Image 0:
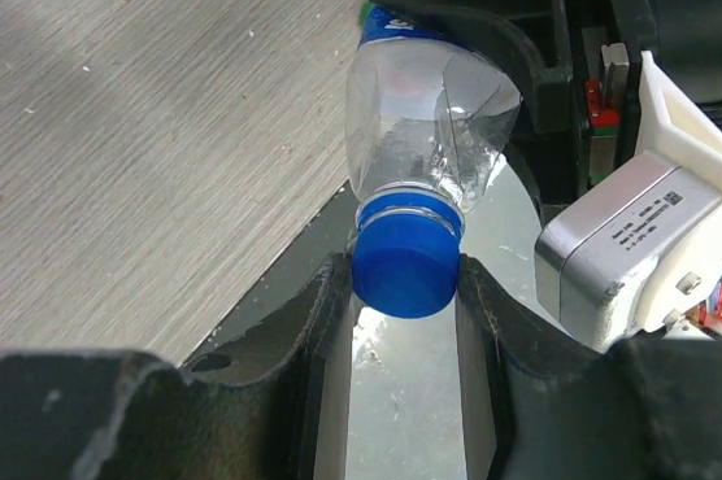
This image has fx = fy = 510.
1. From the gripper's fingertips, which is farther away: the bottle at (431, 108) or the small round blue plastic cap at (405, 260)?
bottle
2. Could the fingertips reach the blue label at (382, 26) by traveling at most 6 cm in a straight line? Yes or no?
no
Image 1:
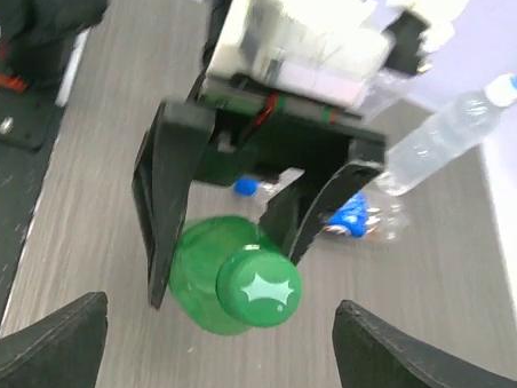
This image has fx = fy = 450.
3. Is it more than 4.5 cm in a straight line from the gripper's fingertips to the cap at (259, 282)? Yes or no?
no
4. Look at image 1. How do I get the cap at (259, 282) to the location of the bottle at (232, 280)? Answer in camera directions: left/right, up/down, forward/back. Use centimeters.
left by 1.0, up by 0.0 and forward by 0.1
